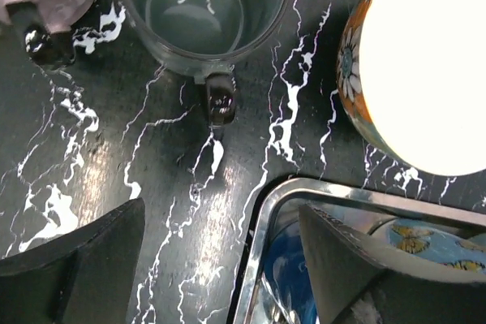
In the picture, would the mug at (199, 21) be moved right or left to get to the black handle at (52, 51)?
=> left
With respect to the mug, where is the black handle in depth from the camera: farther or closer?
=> closer
